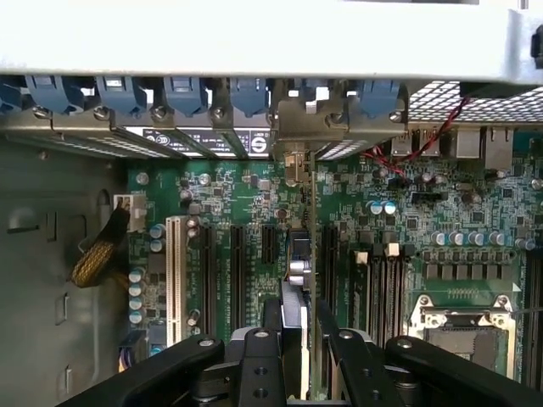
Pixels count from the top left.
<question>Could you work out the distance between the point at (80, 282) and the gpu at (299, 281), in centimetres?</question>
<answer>Around 10.7 centimetres</answer>
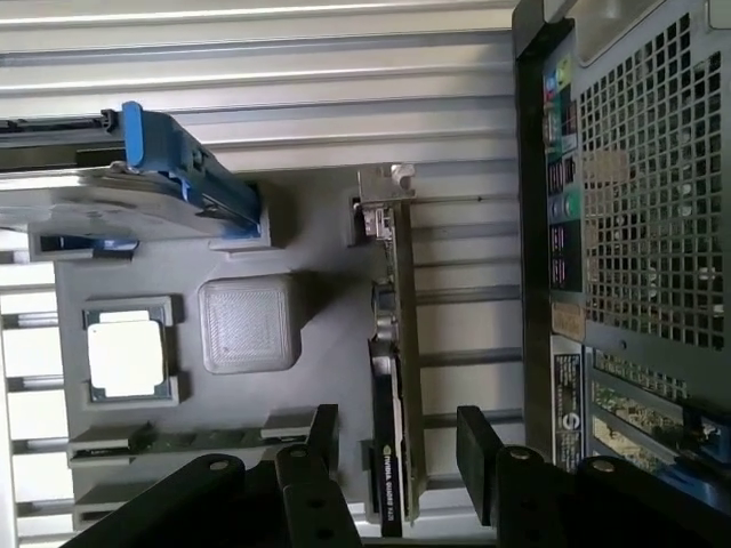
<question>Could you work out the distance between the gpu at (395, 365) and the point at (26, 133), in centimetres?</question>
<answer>Around 15.4 centimetres</answer>
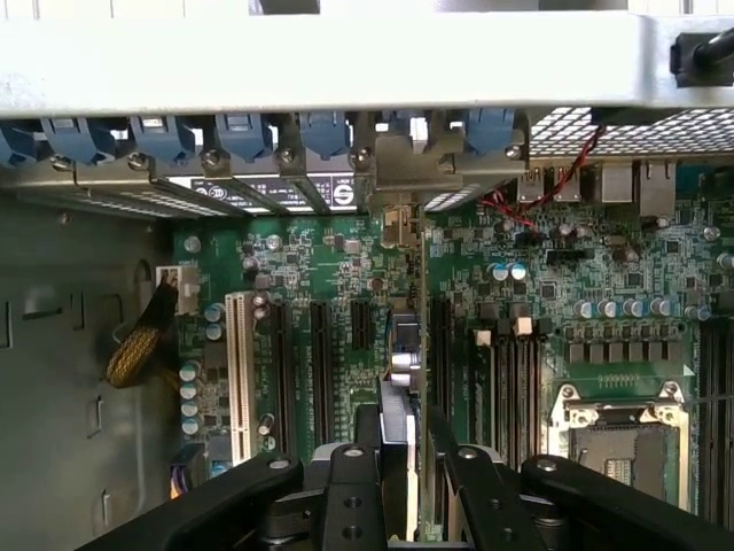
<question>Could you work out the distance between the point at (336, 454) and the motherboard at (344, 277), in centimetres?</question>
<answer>Around 13.2 centimetres</answer>
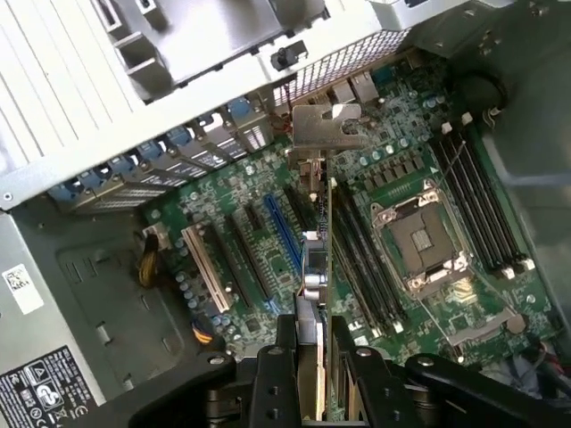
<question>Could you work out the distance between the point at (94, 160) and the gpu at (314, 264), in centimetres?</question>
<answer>Around 12.9 centimetres</answer>
